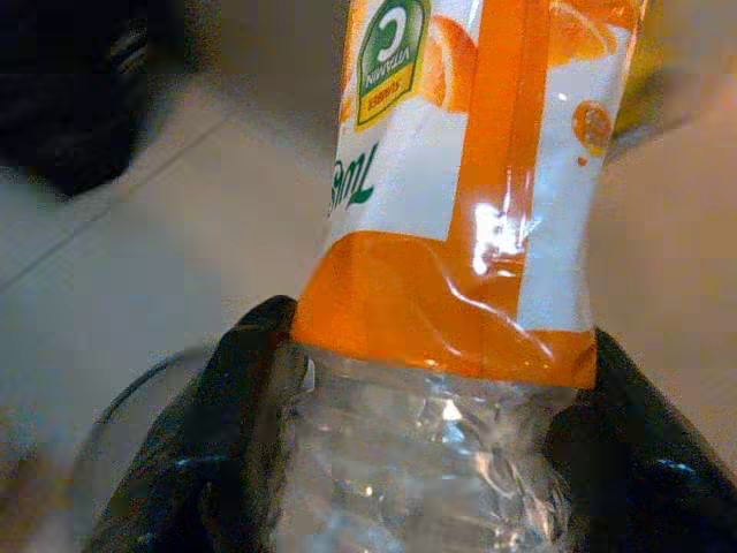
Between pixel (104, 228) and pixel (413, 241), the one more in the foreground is pixel (413, 241).
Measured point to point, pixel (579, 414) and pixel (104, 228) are 94.9 cm apart.
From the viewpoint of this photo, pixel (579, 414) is 7.0 cm away.
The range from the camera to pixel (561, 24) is 7.2 cm.
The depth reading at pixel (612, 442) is 6.6 cm.
